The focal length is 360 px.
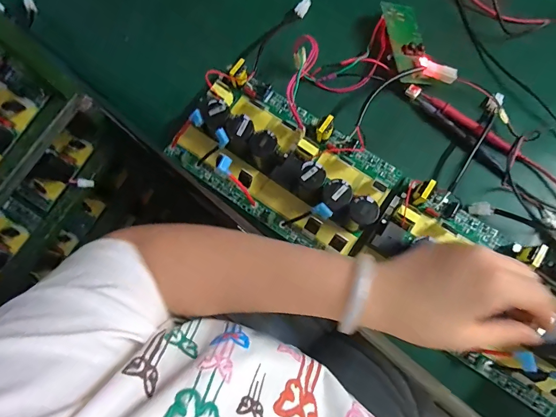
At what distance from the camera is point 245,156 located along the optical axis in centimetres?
38.8

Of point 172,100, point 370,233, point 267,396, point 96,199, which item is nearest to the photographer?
point 267,396

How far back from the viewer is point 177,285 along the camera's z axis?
12.00 inches

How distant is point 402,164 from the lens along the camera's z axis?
0.413 metres

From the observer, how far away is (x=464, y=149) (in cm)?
41.1

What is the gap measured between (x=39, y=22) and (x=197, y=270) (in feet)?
1.325

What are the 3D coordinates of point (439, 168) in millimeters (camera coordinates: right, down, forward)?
(185, -46, 410)

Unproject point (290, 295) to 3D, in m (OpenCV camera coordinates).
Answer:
(0.010, 0.071, 0.291)

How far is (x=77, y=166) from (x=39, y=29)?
0.180 m

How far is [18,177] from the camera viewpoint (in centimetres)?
40.5

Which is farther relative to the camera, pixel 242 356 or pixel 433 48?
pixel 433 48

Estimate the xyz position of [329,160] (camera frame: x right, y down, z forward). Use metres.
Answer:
(0.060, -0.056, 0.413)

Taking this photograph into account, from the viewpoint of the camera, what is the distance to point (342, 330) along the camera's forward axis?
26.6 centimetres

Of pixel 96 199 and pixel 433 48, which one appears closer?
pixel 433 48

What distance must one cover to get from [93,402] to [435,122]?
41.9 cm

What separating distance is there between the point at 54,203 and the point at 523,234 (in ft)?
1.968

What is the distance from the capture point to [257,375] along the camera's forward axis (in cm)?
25.6

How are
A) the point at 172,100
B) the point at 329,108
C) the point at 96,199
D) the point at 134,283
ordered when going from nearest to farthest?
the point at 134,283 → the point at 329,108 → the point at 172,100 → the point at 96,199

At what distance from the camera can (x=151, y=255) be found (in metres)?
0.295

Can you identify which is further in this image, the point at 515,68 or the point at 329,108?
the point at 515,68

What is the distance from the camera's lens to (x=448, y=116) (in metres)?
0.414

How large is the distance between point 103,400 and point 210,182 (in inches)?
10.29

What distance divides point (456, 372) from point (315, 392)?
7.08 inches
